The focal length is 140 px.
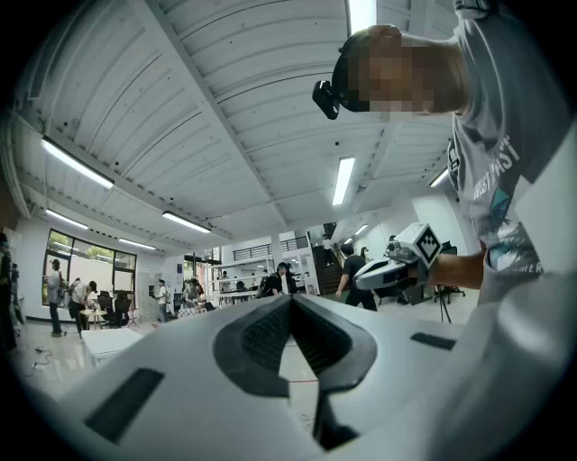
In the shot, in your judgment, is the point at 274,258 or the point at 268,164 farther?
the point at 274,258

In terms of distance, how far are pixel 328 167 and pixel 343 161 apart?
611 mm

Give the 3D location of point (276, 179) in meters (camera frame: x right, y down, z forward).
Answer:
(-0.189, -0.758, 1.925)

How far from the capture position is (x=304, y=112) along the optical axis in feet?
3.383

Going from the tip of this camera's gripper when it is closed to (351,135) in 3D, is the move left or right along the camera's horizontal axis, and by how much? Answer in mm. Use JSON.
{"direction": "right", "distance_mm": 725}

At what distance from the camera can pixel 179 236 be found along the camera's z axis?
312.0 cm

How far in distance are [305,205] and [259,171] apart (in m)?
1.382

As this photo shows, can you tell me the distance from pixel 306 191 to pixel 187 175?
185.5 cm

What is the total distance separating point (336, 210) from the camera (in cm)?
331.9

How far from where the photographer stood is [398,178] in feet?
6.957

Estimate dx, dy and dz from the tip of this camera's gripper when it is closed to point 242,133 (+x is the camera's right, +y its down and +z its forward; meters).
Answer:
(-0.467, -1.023, 1.034)

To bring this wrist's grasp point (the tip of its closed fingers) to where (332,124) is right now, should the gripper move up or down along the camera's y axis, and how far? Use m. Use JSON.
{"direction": "up", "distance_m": 1.181}

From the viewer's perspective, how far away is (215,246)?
146.84 inches

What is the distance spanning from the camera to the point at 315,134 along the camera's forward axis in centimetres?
129.4

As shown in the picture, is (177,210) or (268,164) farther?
(177,210)

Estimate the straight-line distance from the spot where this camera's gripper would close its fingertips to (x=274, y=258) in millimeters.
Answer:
3254

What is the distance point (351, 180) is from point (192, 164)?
95.13 inches

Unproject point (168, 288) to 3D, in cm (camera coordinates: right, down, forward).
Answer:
(-417.4, 199.8, 355.5)

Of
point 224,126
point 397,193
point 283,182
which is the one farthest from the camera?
point 397,193

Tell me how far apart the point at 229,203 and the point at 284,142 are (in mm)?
1464

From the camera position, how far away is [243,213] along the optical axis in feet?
8.950

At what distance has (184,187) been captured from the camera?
1.618 metres

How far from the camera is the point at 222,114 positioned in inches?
34.47

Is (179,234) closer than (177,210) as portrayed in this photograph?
No

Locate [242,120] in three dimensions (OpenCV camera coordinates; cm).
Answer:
(-42.5, -102.3, 101.1)

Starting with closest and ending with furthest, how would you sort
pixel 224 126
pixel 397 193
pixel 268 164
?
pixel 224 126 < pixel 268 164 < pixel 397 193

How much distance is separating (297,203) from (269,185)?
818 millimetres
